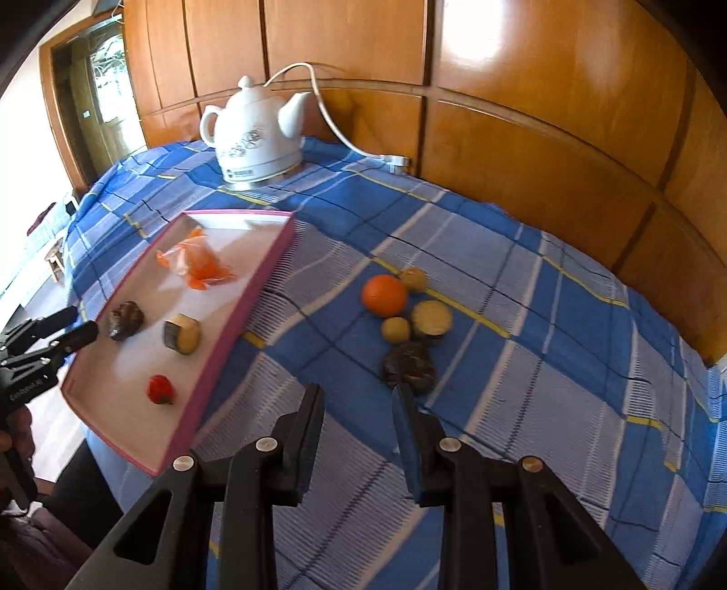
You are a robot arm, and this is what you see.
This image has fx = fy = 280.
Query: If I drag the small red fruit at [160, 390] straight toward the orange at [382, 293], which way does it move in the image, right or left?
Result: right
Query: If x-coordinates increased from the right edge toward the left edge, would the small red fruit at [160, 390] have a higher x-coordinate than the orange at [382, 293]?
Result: yes
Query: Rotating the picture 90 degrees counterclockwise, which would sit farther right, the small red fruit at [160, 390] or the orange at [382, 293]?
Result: the small red fruit
